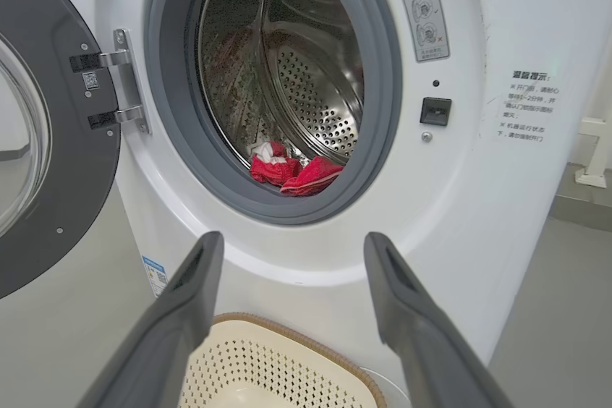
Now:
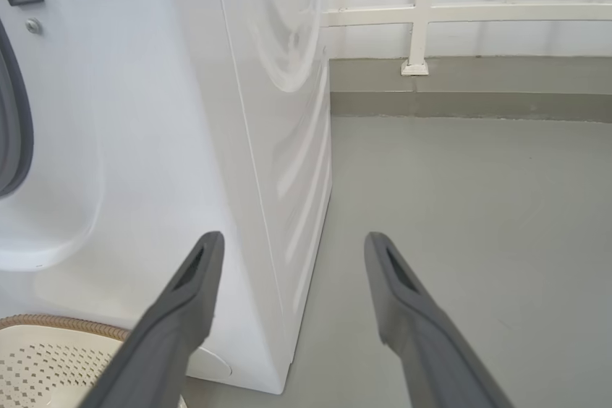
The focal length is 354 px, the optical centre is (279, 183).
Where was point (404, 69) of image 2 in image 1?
[580, 177]
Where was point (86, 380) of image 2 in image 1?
[267, 383]
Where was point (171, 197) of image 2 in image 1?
[474, 265]
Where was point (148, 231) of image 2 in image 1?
[430, 283]
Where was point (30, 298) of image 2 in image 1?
[260, 302]
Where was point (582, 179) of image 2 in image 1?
out of view
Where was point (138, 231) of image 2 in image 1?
[421, 280]
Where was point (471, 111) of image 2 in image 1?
out of view
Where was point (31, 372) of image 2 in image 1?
[231, 362]
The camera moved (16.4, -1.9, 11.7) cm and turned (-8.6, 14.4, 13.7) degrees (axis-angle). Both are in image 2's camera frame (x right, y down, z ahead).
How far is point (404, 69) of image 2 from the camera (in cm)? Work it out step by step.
Match in image 1: (580, 177)
Lens distortion: too large to triangulate
Depth by eye ≈ 86.9 cm
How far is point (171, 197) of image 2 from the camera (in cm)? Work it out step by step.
Match in image 1: (474, 265)
Lens distortion: small
Without the rotation = (474, 265) rotated by (8.6, -14.4, -13.7) degrees = (375, 173)
Disparity in x = 375 − 171 = 204 px
Pixels from centre = 375 − 279 = 96 px
Depth = (focal length × move right − pixels from centre × move ahead) / disparity = (354 × 16.4 − 96 × 11.7) / 204 = (5805.6 − 1123.2) / 204 = 4682.4 / 204 = 23.0 cm
